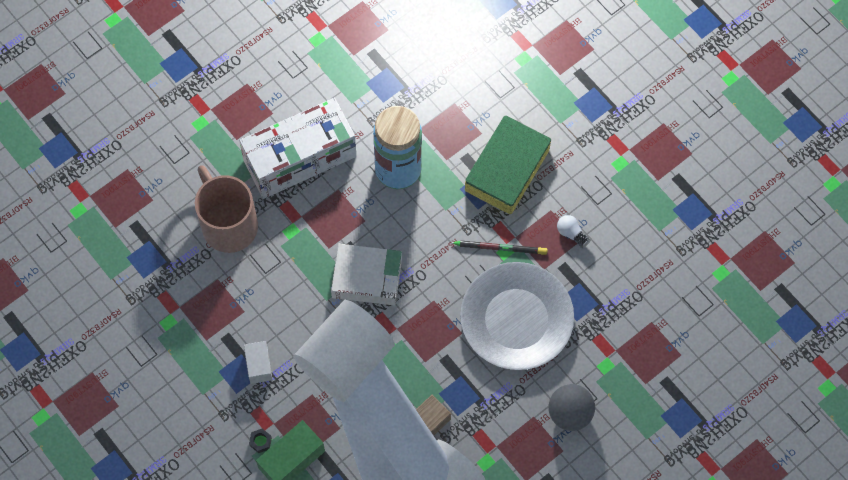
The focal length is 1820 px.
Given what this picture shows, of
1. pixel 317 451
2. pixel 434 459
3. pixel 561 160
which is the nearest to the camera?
pixel 434 459

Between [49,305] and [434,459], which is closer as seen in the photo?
[434,459]

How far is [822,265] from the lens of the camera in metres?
2.392

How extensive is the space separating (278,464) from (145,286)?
1.021ft

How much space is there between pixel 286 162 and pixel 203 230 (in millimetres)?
139

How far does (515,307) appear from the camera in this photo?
236.4cm

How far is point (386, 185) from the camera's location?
2.418m

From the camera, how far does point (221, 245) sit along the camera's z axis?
236.9 centimetres

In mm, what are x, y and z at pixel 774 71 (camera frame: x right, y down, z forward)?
(480, -231, 2491)

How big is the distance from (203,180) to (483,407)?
47.3 centimetres

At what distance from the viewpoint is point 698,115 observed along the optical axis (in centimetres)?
246.7

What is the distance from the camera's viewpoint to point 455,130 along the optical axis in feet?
8.060

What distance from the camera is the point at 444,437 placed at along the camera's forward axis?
90.83 inches

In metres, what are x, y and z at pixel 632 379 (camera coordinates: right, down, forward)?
(0.267, 0.179, 2.335)

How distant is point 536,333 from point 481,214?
0.592 ft

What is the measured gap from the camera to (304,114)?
7.833 feet

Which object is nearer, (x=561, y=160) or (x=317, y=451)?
(x=317, y=451)

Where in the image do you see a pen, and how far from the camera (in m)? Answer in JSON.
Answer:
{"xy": [501, 247], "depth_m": 2.389}
